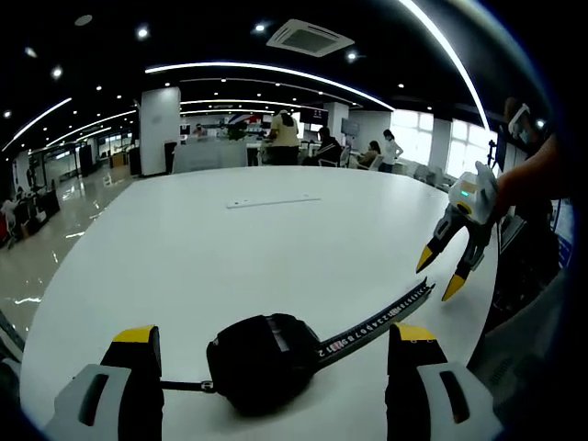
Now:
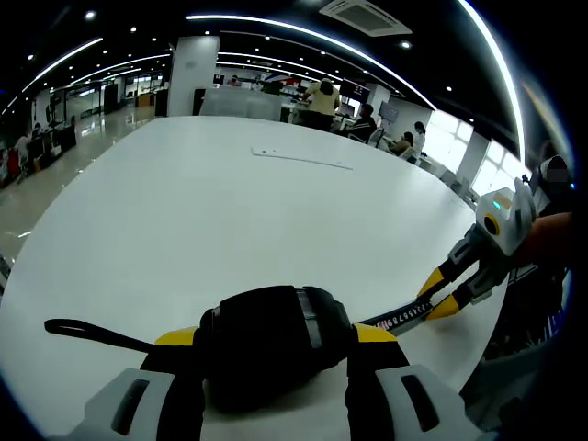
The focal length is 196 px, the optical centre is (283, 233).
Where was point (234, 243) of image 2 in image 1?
[225, 293]
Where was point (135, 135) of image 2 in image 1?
[116, 203]
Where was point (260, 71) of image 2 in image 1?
[223, 114]
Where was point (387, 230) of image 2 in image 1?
[360, 248]
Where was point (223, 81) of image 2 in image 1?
[190, 131]
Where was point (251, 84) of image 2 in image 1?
[216, 129]
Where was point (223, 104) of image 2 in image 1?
[193, 158]
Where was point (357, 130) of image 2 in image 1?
[325, 153]
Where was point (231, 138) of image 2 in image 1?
[206, 194]
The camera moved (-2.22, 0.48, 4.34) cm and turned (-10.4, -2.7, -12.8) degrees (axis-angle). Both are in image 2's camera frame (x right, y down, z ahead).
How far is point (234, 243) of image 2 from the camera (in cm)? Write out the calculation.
In image 1: (225, 293)
Lens distortion: small
Without the rotation = (225, 293) rotated by (10.4, 2.7, 12.8) degrees = (229, 243)
Shift in x = 229 − 234 = -5 px, too small to triangulate
Depth ≈ 21.7 cm
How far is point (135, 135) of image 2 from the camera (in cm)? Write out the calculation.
In image 1: (116, 203)
Lens distortion: too large to triangulate
Depth ≈ 46.1 cm
